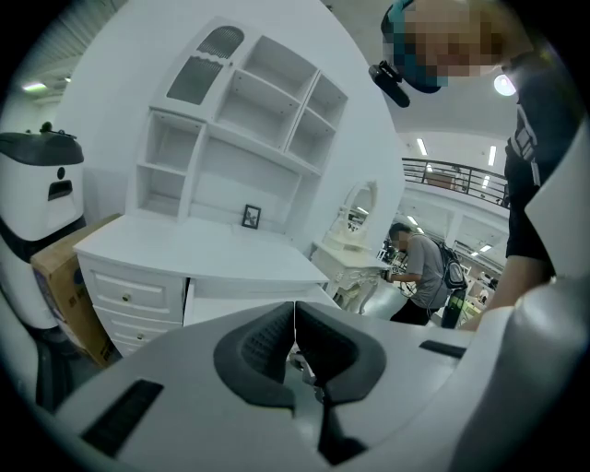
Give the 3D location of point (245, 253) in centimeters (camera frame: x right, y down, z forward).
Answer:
(-24.0, 9.1, 63.3)

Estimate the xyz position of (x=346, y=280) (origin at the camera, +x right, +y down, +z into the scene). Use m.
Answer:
(0.444, 0.411, 1.172)

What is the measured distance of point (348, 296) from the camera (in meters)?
1.456

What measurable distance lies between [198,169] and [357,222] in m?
1.837

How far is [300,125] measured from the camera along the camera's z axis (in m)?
0.895

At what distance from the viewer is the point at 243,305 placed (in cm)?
49.7

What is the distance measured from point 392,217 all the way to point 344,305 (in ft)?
5.934

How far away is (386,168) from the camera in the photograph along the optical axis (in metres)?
1.687

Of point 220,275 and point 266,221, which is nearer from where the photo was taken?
point 220,275

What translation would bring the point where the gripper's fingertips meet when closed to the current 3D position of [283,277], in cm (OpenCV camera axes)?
(-6.2, 12.2, 45.3)

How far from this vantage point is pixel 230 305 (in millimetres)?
470

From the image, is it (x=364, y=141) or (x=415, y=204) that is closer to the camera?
(x=364, y=141)

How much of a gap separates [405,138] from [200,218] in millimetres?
6148

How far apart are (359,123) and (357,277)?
1.609 m

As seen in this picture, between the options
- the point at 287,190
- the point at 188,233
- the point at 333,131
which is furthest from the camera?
the point at 287,190

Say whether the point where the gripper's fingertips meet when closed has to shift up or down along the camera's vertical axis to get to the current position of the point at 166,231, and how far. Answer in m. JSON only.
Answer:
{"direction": "up", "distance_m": 0.067}

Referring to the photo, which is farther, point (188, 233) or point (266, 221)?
point (266, 221)

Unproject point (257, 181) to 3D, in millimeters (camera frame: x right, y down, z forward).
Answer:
(-285, -395, 968)

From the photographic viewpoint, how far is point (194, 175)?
25.73 inches

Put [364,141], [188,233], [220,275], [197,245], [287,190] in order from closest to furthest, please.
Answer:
[220,275], [197,245], [188,233], [287,190], [364,141]

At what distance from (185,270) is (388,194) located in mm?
2506

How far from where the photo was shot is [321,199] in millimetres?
1317

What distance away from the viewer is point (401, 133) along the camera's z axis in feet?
11.259

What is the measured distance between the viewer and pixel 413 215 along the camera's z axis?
5.229m

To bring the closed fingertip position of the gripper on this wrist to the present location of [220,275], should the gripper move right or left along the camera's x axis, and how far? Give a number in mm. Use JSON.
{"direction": "left", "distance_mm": 257}

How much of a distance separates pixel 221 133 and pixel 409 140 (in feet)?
19.447

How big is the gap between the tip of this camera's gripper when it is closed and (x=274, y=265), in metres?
0.538
